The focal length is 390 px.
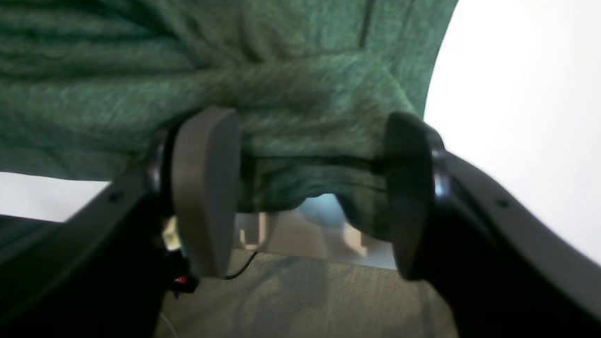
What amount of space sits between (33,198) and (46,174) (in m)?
0.014

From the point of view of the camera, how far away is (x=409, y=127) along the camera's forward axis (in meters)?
0.099

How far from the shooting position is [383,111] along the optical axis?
13.7 cm

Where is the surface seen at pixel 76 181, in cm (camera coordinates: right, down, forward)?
(-9.9, 0.5, 17.1)

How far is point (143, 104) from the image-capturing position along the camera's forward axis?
143 millimetres

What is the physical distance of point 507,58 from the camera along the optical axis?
0.508ft

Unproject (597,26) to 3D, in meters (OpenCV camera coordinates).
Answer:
(0.119, -0.057, 0.151)

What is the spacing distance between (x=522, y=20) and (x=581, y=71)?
0.033 m

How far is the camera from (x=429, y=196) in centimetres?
8.4

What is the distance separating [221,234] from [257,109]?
6.2 cm

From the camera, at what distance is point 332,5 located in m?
0.148

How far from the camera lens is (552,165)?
0.165 m

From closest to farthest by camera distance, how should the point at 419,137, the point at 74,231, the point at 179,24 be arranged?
the point at 74,231 < the point at 419,137 < the point at 179,24

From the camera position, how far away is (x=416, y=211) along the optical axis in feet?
0.300

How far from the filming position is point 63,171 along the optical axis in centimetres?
16.7

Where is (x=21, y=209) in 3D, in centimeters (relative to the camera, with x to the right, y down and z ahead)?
(-12.6, 1.8, 17.5)

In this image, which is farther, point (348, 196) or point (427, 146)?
point (348, 196)

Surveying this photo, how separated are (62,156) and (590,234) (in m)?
0.237

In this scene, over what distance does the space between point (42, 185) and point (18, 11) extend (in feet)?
0.236

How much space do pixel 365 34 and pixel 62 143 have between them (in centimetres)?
13.0

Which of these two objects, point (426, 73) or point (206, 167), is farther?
point (426, 73)

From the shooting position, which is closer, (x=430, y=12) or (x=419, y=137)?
(x=419, y=137)

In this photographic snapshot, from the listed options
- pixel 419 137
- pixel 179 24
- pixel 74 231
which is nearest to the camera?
pixel 74 231
